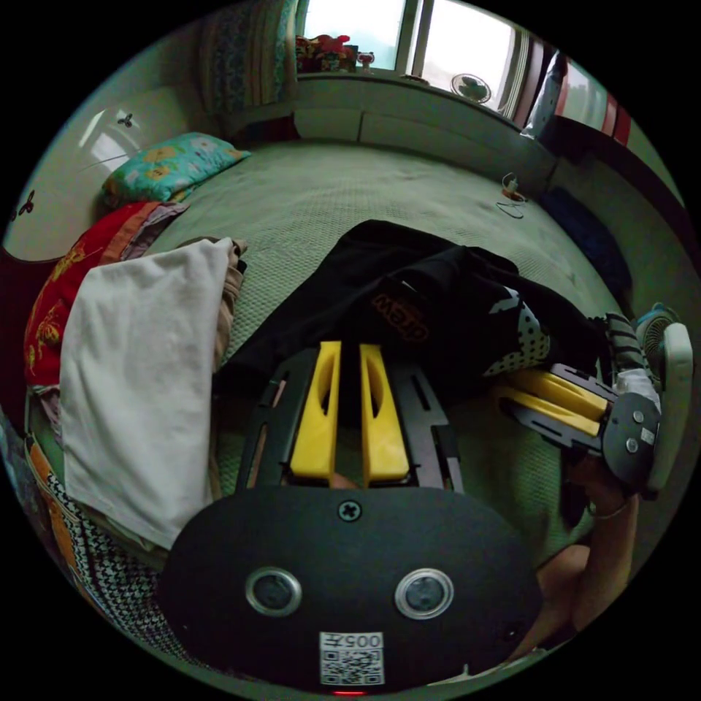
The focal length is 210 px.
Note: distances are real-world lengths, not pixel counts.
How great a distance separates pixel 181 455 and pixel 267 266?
0.902 feet

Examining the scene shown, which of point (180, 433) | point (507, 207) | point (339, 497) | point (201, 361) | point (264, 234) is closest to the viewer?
point (339, 497)

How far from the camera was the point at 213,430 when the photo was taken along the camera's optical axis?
17.8 cm

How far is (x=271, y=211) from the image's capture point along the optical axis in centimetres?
37.1

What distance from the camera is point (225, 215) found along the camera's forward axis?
14.68 inches

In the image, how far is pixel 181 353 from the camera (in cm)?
15.6

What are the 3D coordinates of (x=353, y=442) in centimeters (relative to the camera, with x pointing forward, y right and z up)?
(20.1, 0.0, -9.1)

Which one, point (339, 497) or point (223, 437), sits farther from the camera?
point (223, 437)

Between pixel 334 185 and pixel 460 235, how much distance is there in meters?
0.363

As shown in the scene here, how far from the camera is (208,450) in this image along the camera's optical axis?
148 millimetres

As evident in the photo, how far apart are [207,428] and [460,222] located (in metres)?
0.642

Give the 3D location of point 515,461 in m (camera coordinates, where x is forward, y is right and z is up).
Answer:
(0.198, 0.218, -0.142)

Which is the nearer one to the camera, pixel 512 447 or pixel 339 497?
pixel 339 497

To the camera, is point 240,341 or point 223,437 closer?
point 223,437

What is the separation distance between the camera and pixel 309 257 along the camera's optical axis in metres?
0.298

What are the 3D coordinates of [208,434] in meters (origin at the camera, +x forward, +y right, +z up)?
(0.150, -0.131, -0.073)

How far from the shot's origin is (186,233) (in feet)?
1.135

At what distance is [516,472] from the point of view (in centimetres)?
19.2

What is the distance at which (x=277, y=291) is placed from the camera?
0.865ft

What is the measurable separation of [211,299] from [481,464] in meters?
0.356

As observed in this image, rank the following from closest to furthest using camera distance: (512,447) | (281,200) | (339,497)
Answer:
1. (339,497)
2. (512,447)
3. (281,200)

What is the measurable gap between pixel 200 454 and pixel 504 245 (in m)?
0.699

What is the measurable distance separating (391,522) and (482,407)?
239 mm
